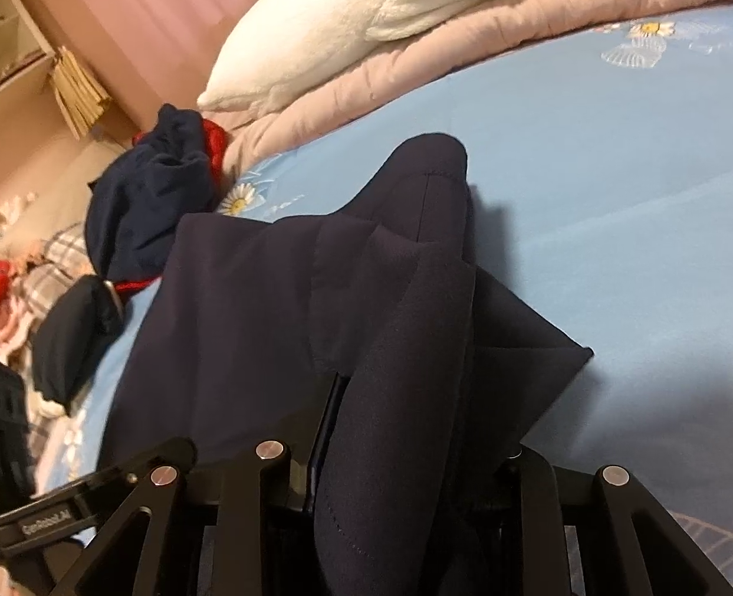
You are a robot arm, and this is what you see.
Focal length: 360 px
> How much distance separates the camera from point (574, 4)? (Unit: cm) Leave out the unit.
24.2
> Give me the range from the camera to point (633, 346). (Unit: cm) Leave out the unit.
11.2
> Quick one: point (257, 552) nearer the lens than point (142, 62)? Yes or no?
yes
> Looking at this photo, is point (448, 37) farther from the camera than point (90, 295)? Yes or no?
no
